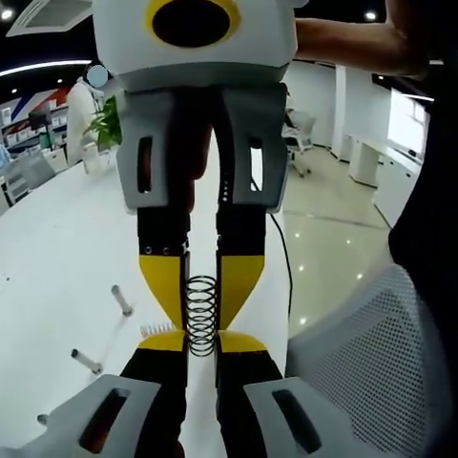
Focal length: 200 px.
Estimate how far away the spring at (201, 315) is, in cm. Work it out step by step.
Physical size ≈ 1.6 cm
Edges: (186, 315), (216, 315)
Apparent size = 216 − 186 = 30 px
Distance from the camera = focal length × physical size ÷ apparent size = 200 × 1.6 ÷ 30 = 10.7 cm
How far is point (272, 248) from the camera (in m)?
0.369
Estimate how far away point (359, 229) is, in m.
1.757
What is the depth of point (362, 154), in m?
2.337
